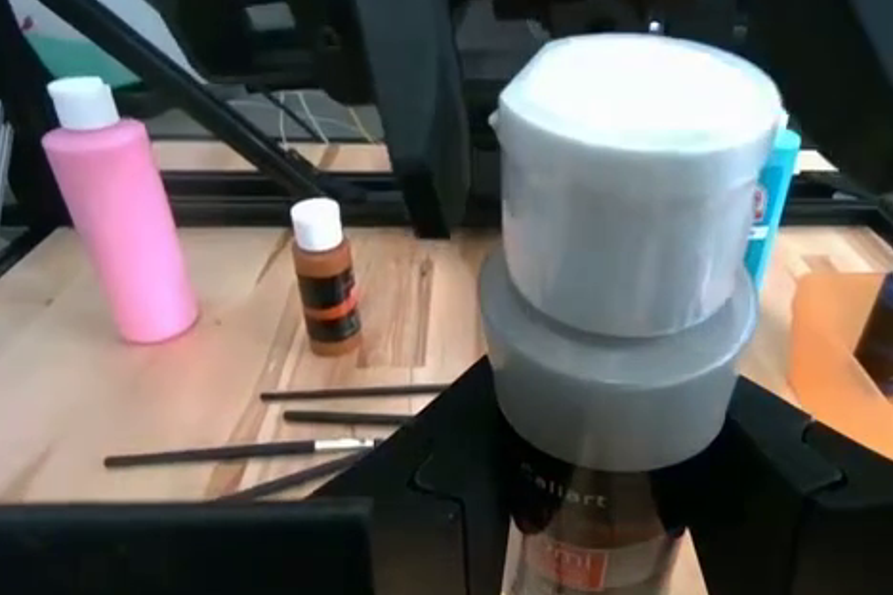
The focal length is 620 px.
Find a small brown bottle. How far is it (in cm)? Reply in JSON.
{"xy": [321, 246], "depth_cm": 36.0}
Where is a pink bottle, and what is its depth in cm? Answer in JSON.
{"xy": [100, 151], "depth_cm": 33.1}
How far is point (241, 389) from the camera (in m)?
0.368
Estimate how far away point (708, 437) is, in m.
0.072
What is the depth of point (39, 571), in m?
0.035
